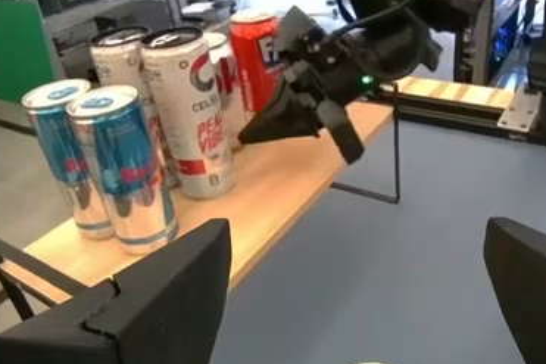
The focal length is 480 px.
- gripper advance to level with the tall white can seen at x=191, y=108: 29.6cm
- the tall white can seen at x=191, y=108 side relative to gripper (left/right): left
